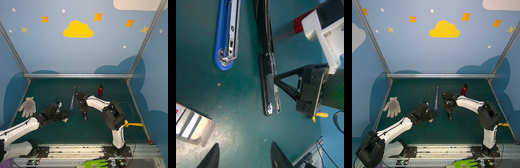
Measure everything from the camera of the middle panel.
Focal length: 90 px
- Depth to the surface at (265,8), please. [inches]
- 8.4 inches
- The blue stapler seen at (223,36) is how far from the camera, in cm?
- 15.9 centimeters
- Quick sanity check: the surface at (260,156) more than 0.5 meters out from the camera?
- no
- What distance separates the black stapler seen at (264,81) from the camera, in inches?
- 9.5 inches
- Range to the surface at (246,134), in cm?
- 20.4 centimeters
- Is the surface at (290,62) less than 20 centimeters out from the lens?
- no
